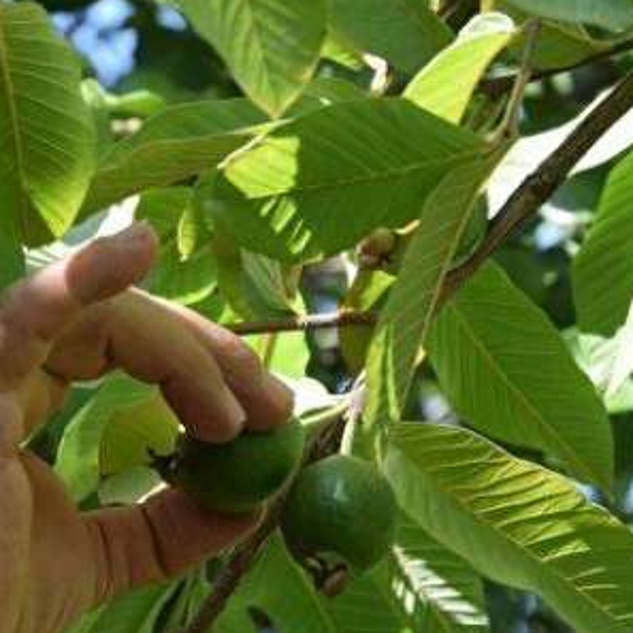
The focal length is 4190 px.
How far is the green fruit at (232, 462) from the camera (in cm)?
148.2
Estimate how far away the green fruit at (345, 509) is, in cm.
146.8
